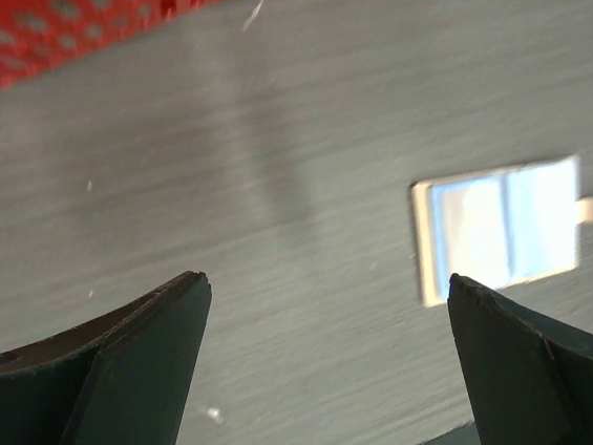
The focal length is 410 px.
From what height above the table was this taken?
The camera is at 30.4cm.

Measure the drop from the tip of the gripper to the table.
The drop is 16.3cm.

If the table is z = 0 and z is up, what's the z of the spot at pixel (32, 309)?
Its height is 0.0cm.

